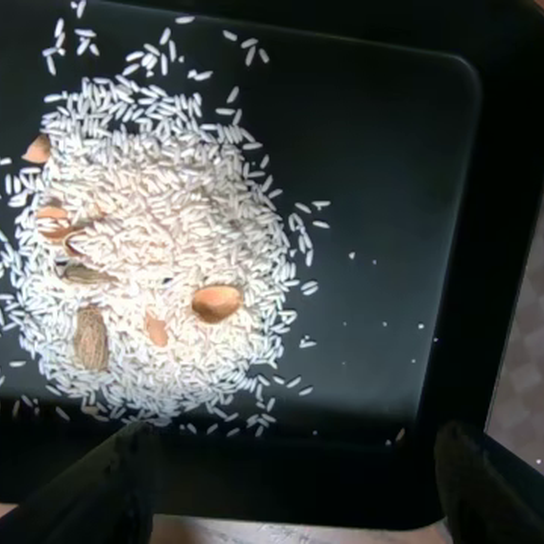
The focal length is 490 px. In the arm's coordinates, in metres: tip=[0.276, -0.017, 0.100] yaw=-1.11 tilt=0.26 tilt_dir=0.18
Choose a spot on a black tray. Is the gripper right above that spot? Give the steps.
Black tray: at (503, 227)
Where the gripper would land: (273, 302)
Error right in the picture: about 0.080 m
Error up in the picture: about 0.034 m
Picture right, in the arm's axes = (cos(yaw), sin(yaw)) = (cos(-1.11), sin(-1.11)) = (0.445, -0.896)
Picture up, in the arm's axes = (-sin(yaw), cos(yaw)) = (0.896, 0.445)
Move = error right * picture right + error up * picture up = 0.080 * (0.445, -0.896) + 0.034 * (0.896, 0.445) = (0.066, -0.057) m
Goal = tip + move = (0.276, -0.017) + (0.066, -0.057) = (0.342, -0.074) m
Length of the move = sqrt(0.066^2 + (-0.057)^2) = 0.087 m
Lined up (within 0.02 m)? 0.087 >= 0.02, so no
